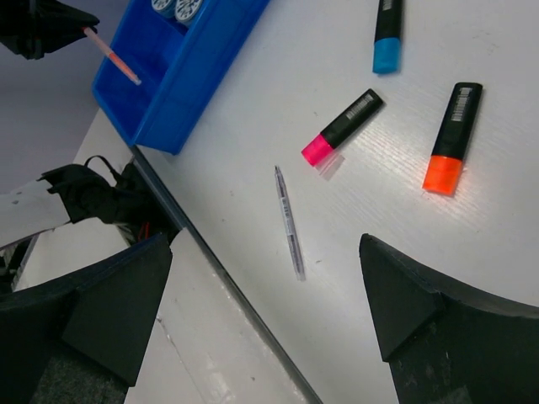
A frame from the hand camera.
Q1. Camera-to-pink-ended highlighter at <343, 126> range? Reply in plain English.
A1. The pink-ended highlighter at <343, 126> sits 36.4 centimeters from the camera.

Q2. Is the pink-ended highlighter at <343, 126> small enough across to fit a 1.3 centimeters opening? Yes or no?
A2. no

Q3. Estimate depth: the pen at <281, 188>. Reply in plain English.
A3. The distance between the camera and the pen at <281, 188> comes out to 41.5 centimeters.

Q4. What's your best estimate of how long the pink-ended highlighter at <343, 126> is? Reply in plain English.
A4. Along its longest axis, the pink-ended highlighter at <343, 126> measures 10.3 centimeters.

